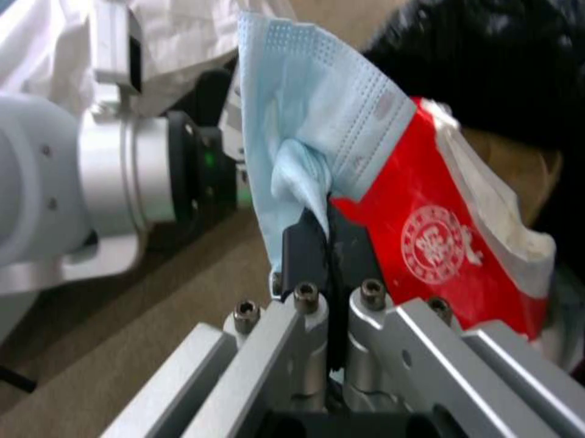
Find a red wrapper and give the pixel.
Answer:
(427, 236)

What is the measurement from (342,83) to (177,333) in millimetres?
814

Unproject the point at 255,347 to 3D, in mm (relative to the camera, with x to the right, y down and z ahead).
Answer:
(-9, 22, 71)

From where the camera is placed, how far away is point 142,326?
87.9 cm

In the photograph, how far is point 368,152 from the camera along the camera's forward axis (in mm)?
119

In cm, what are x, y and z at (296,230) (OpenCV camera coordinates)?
(0.2, 0.3, 11.8)

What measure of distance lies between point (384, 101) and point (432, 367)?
0.243ft

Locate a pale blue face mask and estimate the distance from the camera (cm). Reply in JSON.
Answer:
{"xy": [317, 128], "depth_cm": 11.9}

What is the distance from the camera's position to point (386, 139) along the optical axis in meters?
0.117

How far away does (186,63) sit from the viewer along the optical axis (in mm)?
552

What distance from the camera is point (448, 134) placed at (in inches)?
7.70

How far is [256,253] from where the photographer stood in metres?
0.799

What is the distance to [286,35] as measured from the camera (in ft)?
0.359

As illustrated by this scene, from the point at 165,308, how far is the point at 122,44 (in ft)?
2.514

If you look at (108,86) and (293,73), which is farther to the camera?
(108,86)

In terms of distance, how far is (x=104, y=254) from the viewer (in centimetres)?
22.3

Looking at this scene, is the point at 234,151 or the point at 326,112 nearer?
the point at 326,112

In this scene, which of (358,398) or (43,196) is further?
(43,196)
